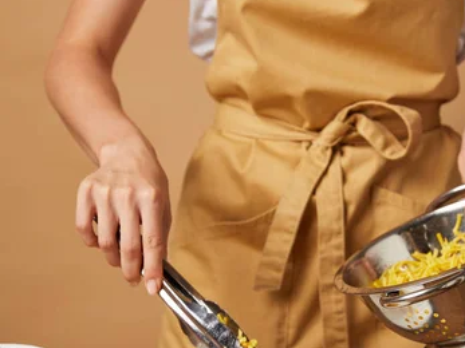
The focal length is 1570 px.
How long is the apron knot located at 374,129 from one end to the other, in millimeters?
120mm
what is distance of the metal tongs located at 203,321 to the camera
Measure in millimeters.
1513mm
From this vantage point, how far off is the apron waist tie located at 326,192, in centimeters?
183.5cm
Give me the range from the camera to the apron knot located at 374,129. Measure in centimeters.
181.7cm
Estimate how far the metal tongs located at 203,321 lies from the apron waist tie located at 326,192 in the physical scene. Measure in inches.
14.9in
